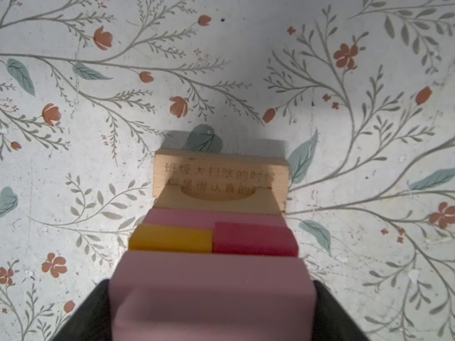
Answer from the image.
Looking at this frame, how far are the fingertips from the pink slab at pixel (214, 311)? About 1.3 centimeters.
